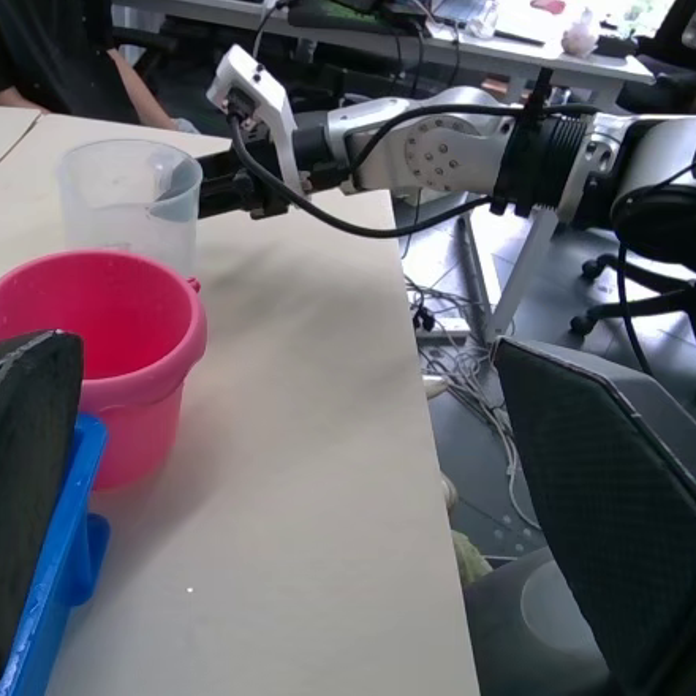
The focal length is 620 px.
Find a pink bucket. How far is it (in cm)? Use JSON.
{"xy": [138, 315], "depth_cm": 32.1}
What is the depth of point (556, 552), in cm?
8.3
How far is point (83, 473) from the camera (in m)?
0.218
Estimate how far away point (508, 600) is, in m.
0.379
